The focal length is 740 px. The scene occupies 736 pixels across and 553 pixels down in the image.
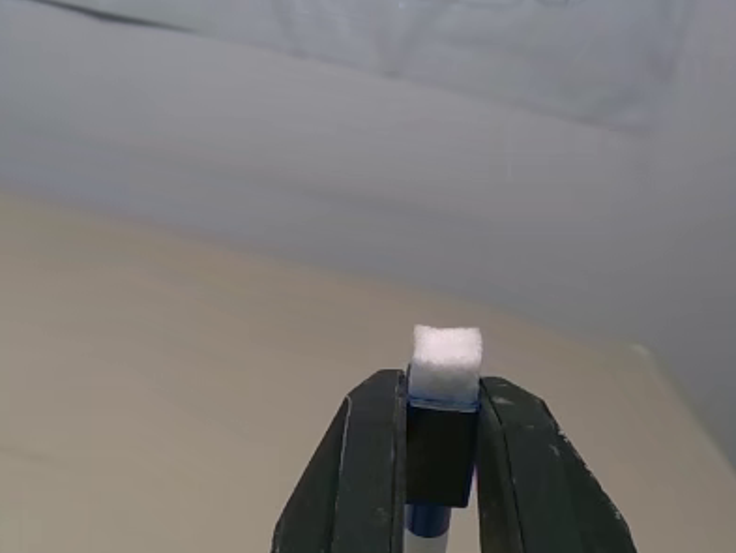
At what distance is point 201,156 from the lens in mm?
1513

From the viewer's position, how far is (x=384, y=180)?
1496 millimetres

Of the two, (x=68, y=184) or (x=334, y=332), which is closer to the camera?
(x=334, y=332)

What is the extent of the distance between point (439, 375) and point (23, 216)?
102.0 centimetres

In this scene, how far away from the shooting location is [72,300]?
2.524 ft

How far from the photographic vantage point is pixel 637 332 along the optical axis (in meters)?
1.542

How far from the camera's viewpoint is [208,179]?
152.4 cm

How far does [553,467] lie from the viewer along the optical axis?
0.098 meters

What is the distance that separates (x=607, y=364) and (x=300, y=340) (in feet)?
1.425

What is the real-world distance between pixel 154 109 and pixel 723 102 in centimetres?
108.3

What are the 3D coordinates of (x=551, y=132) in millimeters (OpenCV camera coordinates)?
(350, -272, 1437)

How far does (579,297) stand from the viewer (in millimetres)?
1532

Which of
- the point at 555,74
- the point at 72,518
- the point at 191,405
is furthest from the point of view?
the point at 555,74

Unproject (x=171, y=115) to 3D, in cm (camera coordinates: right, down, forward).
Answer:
(-38.9, -31.8, 149.4)

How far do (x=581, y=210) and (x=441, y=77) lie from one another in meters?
0.377

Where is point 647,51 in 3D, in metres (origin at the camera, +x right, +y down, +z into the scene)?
(0.506, -0.405, 1.378)

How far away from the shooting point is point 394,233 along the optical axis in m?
1.526

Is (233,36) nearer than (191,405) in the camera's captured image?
No

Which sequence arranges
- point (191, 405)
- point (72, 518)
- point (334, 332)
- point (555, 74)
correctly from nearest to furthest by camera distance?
point (72, 518), point (191, 405), point (334, 332), point (555, 74)

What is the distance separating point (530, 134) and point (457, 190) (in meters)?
0.173

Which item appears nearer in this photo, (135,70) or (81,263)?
(81,263)

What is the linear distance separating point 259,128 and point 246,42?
0.160 m

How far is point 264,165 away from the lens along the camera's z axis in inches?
59.35
